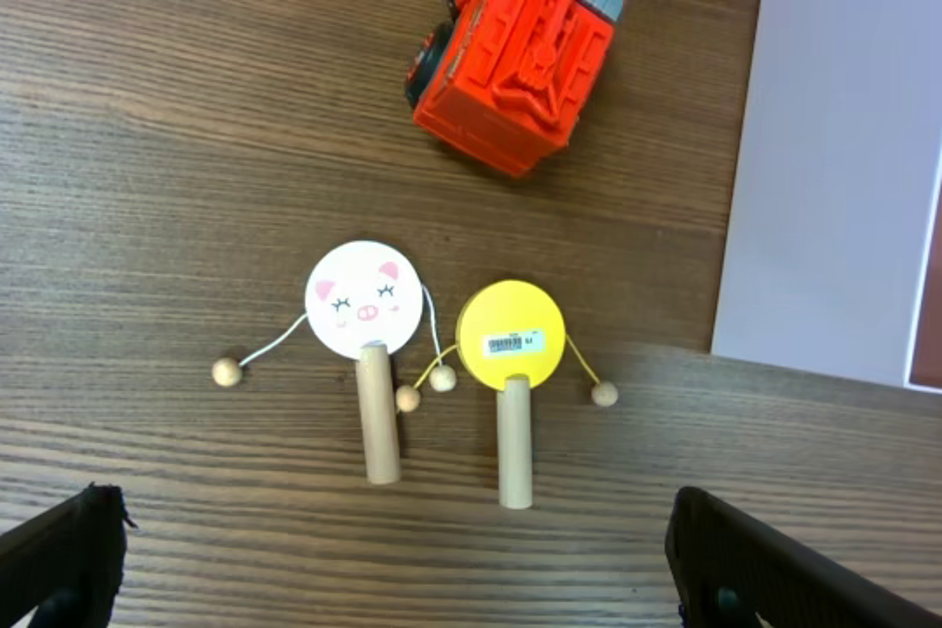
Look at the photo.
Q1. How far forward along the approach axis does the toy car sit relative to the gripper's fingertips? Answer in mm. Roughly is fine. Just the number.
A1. 130

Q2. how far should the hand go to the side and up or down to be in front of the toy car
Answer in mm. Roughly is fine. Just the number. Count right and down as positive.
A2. +35, -64

